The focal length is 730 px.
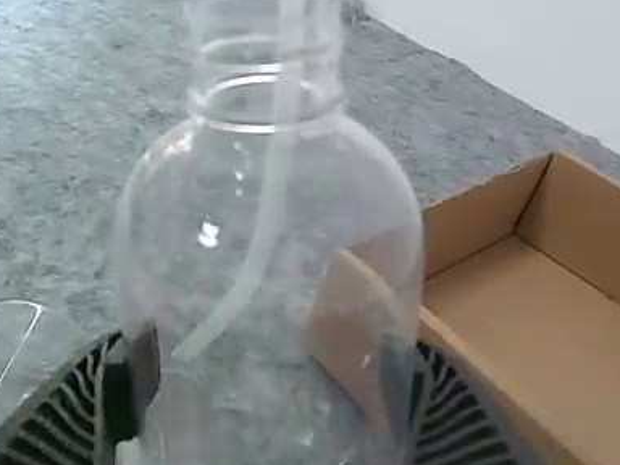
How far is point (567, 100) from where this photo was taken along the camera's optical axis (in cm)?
49.3

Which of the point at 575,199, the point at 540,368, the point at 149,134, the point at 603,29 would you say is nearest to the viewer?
the point at 540,368

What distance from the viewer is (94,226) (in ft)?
1.016

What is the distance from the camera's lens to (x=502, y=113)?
492 mm

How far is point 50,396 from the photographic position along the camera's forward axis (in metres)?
0.103

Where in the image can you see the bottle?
(270, 297)

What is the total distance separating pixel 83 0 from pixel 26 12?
0.044 metres

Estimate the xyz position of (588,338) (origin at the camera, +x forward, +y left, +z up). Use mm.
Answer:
(316, -117, -44)

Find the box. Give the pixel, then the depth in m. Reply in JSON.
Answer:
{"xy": [585, 346], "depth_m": 0.313}

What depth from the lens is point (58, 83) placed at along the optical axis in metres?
0.394

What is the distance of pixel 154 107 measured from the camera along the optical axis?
15.60 inches

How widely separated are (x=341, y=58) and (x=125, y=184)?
22.1cm

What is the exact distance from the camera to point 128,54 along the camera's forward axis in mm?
438

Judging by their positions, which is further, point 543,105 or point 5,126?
point 543,105

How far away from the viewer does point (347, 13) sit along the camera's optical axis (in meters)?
0.575

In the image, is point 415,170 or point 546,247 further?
point 415,170

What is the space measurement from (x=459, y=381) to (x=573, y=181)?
0.246 meters

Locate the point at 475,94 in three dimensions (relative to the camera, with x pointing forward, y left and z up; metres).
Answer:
(0.506, -0.115, 0.096)

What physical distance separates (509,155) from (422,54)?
134mm
